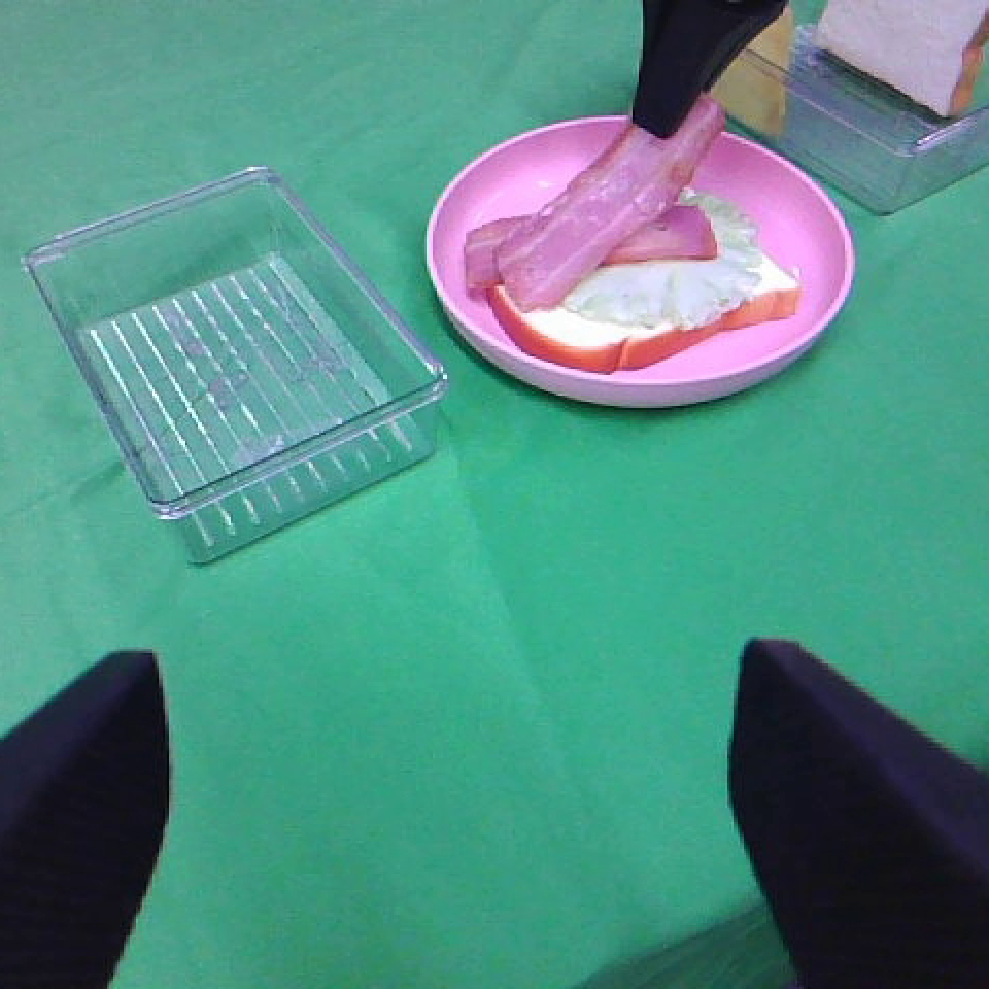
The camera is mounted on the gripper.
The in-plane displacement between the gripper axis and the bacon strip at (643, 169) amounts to 10.2 cm right and 2.4 cm up.
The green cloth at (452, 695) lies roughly 27.3 cm from the fingertips.
